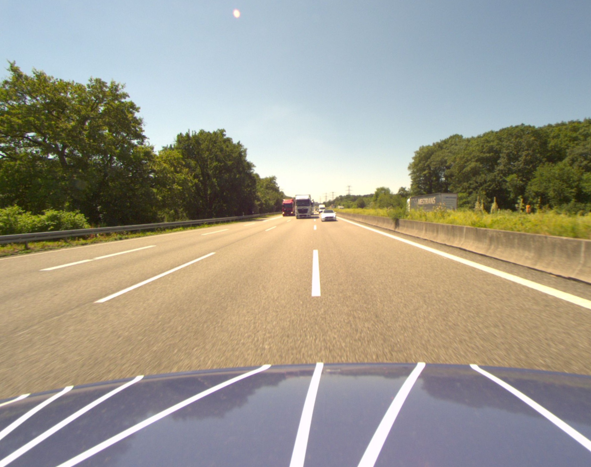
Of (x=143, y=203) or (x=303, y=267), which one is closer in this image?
(x=303, y=267)

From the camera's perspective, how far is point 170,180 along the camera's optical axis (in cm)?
3192

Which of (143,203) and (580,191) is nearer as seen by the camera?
(143,203)

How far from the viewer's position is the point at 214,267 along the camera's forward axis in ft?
30.3

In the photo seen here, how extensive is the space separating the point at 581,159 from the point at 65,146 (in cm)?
9460

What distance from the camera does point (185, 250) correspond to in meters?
13.5

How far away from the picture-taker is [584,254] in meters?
5.20

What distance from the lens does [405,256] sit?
9699mm

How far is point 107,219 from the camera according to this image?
2674cm

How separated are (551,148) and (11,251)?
3936 inches

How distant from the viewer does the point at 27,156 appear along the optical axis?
33990 mm

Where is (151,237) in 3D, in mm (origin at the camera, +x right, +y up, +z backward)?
(-9365, -233, -20679)

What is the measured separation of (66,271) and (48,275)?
54 centimetres

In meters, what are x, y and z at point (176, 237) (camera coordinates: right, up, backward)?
(-7.59, -0.22, -20.25)

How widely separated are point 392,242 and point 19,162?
32919 mm

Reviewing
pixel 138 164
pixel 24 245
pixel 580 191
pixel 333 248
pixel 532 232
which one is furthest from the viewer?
pixel 580 191

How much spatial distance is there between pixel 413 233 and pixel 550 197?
73.7m

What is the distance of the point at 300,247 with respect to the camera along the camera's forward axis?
43.2ft

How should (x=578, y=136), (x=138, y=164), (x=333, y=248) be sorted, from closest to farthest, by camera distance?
(x=333, y=248), (x=138, y=164), (x=578, y=136)

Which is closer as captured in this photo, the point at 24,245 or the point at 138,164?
the point at 24,245

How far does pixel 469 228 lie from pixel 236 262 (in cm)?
807

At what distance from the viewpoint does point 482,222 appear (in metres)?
11.1

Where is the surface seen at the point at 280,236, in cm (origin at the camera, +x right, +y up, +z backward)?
(-83, -13, -1861)
